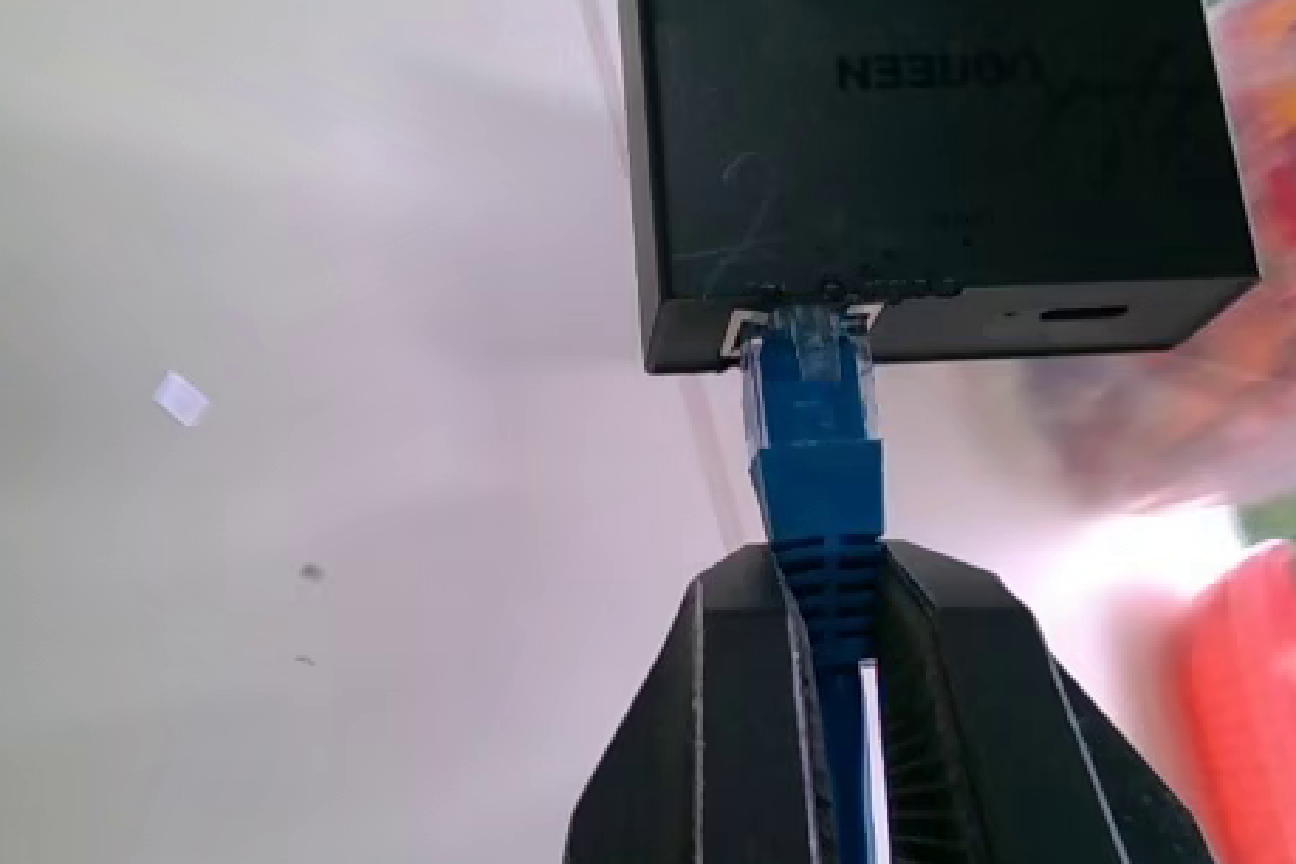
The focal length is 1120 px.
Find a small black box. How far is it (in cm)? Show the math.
Location: (921, 100)
Endpoints: (629, 129), (1222, 102)
Size in the image = √((1222 − 629)² + (129 − 102)²) = 594 px
True size ≈ 5.4 cm
Distance from the camera = focal length × true size ÷ size in the image = 1120 × 5.4 ÷ 594 = 10.2 cm
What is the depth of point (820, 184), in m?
0.098
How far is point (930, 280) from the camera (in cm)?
9.8
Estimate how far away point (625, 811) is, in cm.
6.8
